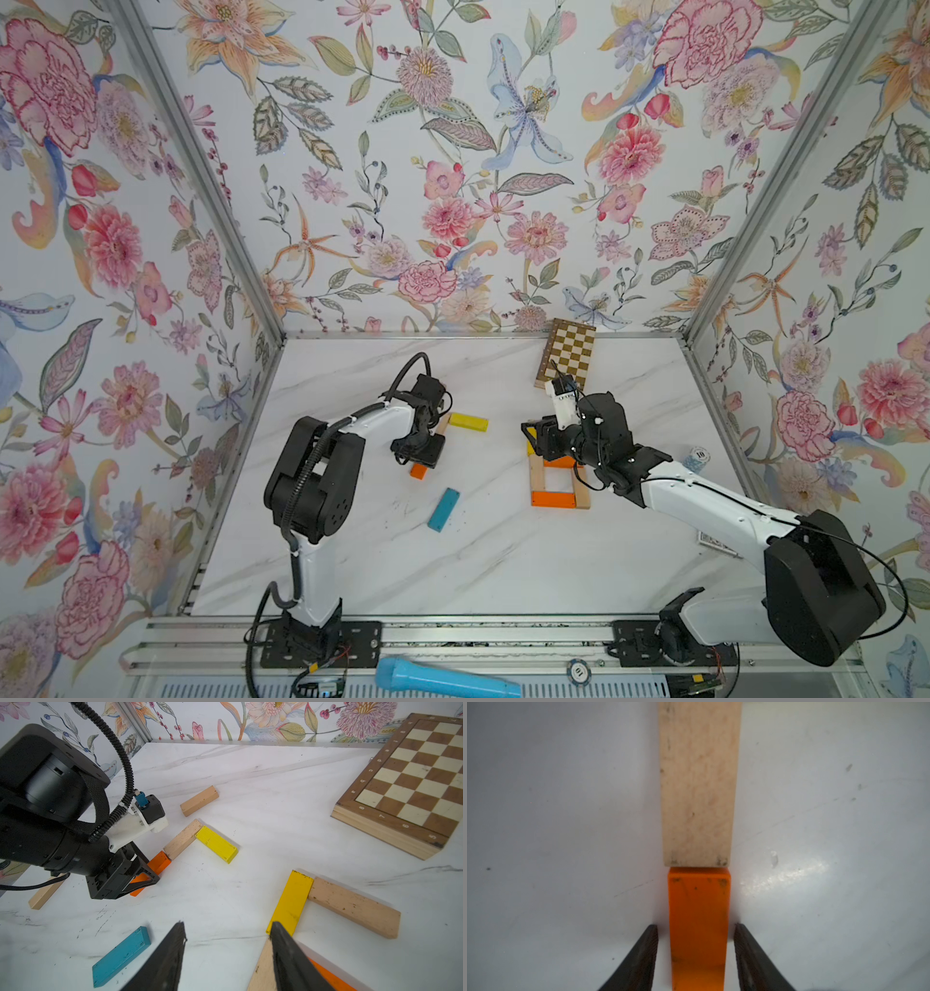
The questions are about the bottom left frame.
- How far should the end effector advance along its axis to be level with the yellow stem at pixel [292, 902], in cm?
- Looks like 10 cm.
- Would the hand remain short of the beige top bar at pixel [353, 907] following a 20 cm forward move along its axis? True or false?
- False
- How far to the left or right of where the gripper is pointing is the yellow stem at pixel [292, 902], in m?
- Just about 0.09 m to the right.
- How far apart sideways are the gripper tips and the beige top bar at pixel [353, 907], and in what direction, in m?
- 0.15 m to the right to line up with the beige top bar at pixel [353, 907].
